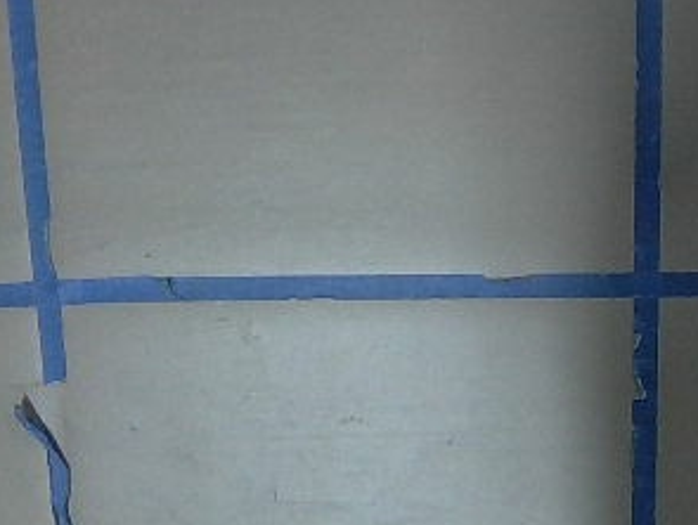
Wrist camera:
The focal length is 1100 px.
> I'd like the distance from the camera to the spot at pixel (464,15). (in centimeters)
Approx. 42.0 cm.
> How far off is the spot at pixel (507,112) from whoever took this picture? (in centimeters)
Approx. 42.3 cm.
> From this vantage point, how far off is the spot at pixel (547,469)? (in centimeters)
Approx. 44.2 cm.
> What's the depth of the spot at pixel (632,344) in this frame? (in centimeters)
Approx. 42.8 cm.
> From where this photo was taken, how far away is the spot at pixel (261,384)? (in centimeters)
Approx. 45.6 cm.
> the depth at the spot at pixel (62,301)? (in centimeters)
Approx. 46.5 cm.
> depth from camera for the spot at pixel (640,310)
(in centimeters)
Approx. 42.6 cm.
